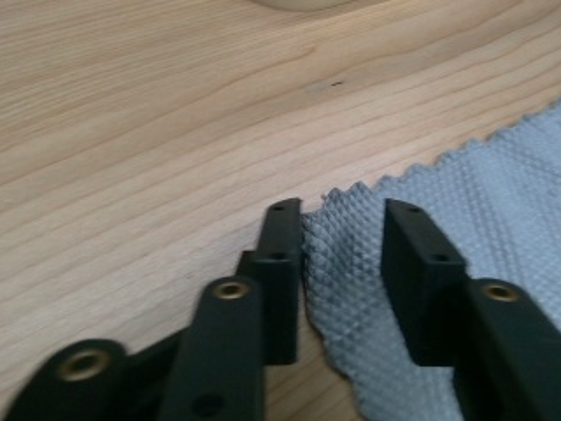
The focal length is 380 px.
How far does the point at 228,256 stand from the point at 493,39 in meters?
0.161

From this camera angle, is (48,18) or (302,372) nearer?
(302,372)

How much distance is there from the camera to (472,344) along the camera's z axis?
0.062 metres

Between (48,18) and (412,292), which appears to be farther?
(48,18)

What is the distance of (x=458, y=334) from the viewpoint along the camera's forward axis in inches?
2.66

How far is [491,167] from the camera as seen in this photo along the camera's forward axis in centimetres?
13.3

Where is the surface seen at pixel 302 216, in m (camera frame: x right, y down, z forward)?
(0.006, 0.002, 0.101)

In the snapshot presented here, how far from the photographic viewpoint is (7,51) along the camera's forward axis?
14.3cm

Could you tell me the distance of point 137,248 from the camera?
0.109m

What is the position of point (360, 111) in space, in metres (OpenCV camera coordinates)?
(0.030, -0.038, 0.142)

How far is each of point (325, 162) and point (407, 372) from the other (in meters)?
0.071

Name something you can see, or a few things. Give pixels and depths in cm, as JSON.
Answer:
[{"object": "cloth", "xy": [346, 255], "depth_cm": 9.6}]

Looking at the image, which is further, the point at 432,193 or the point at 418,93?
the point at 418,93

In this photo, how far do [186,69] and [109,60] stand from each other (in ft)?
0.093

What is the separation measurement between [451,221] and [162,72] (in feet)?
0.374

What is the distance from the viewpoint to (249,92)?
5.59 inches

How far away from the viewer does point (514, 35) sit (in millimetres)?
175

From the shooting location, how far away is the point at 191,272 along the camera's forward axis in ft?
0.350
